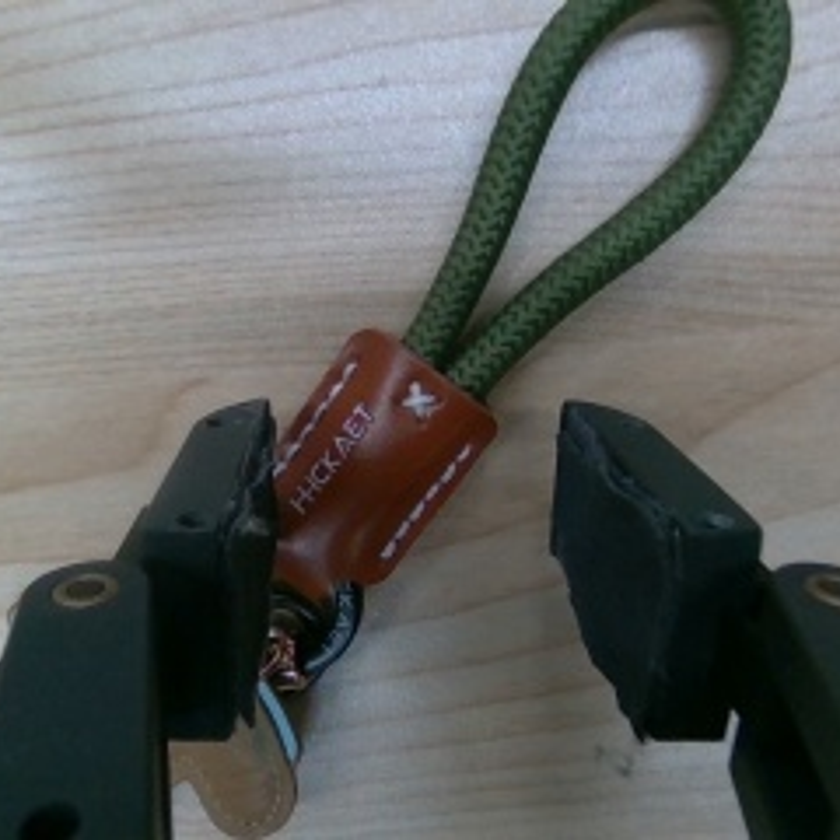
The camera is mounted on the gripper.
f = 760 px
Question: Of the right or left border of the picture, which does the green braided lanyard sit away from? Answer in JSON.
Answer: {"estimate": "left"}

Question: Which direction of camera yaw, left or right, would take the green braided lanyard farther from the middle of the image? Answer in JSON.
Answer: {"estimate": "left"}

